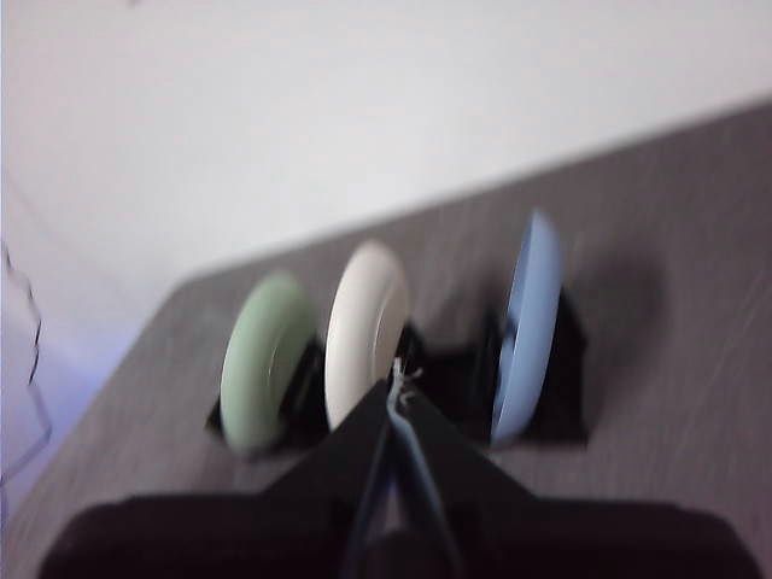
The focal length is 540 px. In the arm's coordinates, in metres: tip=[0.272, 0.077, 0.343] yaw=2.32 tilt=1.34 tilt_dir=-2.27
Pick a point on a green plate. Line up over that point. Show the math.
Green plate: pixel (267, 356)
Where the gripper would land: below the image
Error right in the image ~ -0.238 m
Error up in the image ~ 0.305 m
Image right, in the arm's axes = (cos(yaw), sin(yaw)) = (cos(2.32), sin(2.32)) = (-0.681, 0.732)
Image up, in the arm's axes = (-sin(yaw), cos(yaw)) = (-0.732, -0.681)
Move = error right * image right + error up * image up = -0.238 * (-0.681, 0.732) + 0.305 * (-0.732, -0.681) = (-0.061, -0.382) m
New position = tip + move = (0.272, 0.077) + (-0.061, -0.382) = (0.211, -0.305) m
Length of the move = sqrt((-0.061)**2 + (-0.382)**2) = 0.387 m
Lined up already (within 0.02 m)? 0.387 >= 0.02, so no
